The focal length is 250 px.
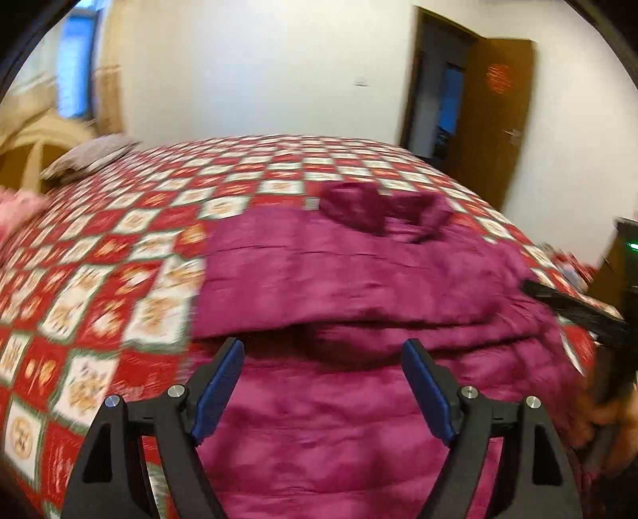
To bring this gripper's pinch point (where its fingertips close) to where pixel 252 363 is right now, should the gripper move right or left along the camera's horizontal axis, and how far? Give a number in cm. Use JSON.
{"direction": "left", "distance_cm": 5.0}

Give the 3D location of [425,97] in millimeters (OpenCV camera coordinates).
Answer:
(1673, -2833, 2915)

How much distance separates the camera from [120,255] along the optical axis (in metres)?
0.284

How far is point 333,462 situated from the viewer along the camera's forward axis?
119 millimetres

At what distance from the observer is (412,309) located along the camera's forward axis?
0.185 metres

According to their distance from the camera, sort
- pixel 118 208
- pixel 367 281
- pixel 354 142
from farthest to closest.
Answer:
1. pixel 354 142
2. pixel 118 208
3. pixel 367 281

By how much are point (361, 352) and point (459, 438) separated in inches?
4.58

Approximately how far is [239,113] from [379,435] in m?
2.181

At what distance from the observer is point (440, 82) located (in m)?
2.712

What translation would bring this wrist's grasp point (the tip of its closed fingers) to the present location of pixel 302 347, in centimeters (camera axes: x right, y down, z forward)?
(-1.4, 2.1, 4.8)

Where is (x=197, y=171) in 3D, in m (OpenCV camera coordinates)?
(-0.341, -0.281, 0.570)

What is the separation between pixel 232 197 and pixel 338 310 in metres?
0.355

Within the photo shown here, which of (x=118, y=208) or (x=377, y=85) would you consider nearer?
(x=118, y=208)

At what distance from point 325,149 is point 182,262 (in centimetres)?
77.5

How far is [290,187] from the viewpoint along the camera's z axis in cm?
47.7

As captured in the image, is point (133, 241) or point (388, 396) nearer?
point (388, 396)

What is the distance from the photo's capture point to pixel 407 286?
203 millimetres

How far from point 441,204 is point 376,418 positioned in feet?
0.920

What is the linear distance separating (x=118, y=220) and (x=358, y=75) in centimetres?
211.7

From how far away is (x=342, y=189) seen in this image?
0.323m

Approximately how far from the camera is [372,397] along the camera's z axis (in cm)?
15.6

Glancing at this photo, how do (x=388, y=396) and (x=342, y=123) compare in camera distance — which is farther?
(x=342, y=123)

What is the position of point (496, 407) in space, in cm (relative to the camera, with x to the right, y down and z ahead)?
(6.2, 4.8, 6.1)

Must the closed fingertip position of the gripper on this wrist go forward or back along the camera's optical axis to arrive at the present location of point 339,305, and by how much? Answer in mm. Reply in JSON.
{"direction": "forward", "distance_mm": 42}

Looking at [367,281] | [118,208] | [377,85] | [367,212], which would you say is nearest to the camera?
[367,281]

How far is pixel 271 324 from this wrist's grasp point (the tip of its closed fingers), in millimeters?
47

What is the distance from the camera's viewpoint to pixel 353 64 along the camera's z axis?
1484 millimetres
